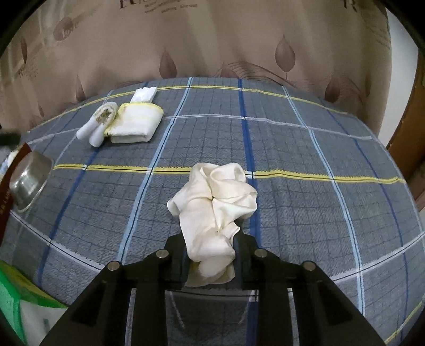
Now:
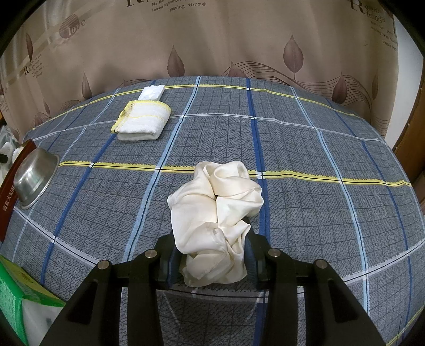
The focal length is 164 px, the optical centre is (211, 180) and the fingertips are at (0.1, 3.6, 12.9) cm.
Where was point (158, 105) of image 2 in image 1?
[150, 107]
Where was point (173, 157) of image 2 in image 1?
[164, 159]
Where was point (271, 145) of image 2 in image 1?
[262, 145]
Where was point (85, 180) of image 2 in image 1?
[79, 183]
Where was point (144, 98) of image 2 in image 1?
[137, 100]
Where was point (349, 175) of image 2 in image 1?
[341, 173]
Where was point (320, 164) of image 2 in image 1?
[311, 163]
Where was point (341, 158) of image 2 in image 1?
[333, 157]
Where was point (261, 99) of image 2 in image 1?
[253, 99]
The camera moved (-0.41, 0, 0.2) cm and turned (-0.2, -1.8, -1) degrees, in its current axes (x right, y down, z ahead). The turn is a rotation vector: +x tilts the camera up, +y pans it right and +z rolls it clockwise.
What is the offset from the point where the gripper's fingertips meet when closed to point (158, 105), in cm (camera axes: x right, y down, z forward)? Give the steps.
Same point in image 1: (150, 107)
Lens distortion: too large to triangulate
Depth by eye ≈ 21.5 cm
Right of the camera ≈ -7.8 cm
Down from the camera ≈ -11.0 cm
Offset = (right, down, depth) − fingertips = (-7.8, -11.0, 21.5) − (0.1, 3.6, 12.9) = (-7.9, -14.6, 8.6) cm
Between the fingers? no
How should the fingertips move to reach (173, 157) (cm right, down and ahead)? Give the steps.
Same point in image 1: (164, 159)
Lens distortion: small
Without the rotation = (164, 159) rotated by (0.2, 1.8, 1) degrees = (170, 158)
Parallax in x = 170 − 173 = -3 px, too small to triangulate
Depth by eye ≈ 17.6 cm
Right of the camera = (x − centre x) × depth ÷ focal length = (173 − 211) × 17.6 ÷ 164 = -4.1 cm
Down from the camera = (y − centre y) × depth ÷ focal length = (157 − 180) × 17.6 ÷ 164 = -2.5 cm
Offset = (right, down, depth) − fingertips = (-4.1, -2.5, 17.6) − (0.1, 3.6, 12.9) = (-4.2, -6.1, 4.7) cm
Between the fingers? no
